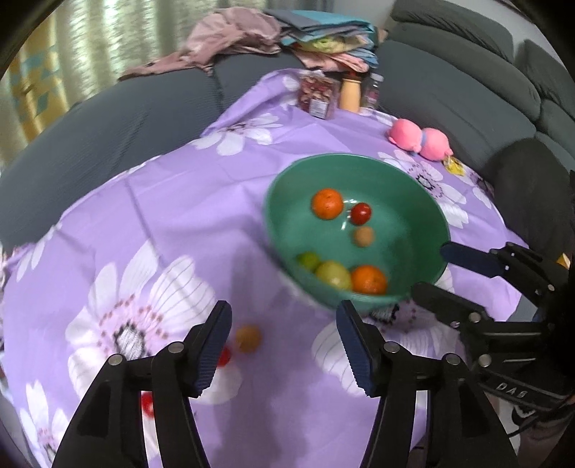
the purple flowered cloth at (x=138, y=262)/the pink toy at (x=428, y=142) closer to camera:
The purple flowered cloth.
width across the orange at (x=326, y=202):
1.6 inches.
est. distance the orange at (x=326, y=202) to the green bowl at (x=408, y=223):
4.6 inches.
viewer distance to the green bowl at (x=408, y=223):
10.5 inches.
